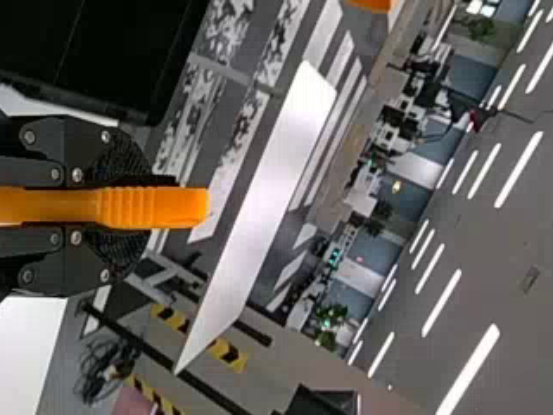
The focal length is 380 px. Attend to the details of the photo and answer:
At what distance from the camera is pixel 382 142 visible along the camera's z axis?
904.0 centimetres

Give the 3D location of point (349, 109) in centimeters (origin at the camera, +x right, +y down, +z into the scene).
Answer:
(114.1, -152.6, 585.8)

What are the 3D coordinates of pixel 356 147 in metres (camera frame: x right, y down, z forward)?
(1.623, -1.212, 7.633)

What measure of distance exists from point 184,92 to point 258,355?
1.88m

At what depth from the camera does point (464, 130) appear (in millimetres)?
13188

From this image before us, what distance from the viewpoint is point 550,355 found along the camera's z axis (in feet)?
9.34

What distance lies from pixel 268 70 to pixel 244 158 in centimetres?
69.0

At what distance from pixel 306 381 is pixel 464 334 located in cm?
294.8

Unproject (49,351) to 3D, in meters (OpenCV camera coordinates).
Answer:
(-0.398, 0.253, 0.643)

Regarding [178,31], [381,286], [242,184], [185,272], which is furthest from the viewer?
[381,286]

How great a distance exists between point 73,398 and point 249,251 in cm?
175.5

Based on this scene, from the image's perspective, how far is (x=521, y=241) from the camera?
445.6cm

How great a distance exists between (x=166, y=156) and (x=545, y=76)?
7778 mm

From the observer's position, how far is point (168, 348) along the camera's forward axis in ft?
8.87

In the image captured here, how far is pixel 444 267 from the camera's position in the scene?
7363mm

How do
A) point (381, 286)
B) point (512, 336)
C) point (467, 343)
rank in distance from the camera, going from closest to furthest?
point (512, 336) → point (467, 343) → point (381, 286)

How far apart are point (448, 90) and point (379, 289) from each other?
9.82m

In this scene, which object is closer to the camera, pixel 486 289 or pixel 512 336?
pixel 512 336

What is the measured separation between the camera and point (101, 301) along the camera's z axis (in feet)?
7.00

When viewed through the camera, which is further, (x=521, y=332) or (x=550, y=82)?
(x=550, y=82)

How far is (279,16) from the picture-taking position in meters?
2.32

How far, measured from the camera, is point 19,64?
1.208 feet
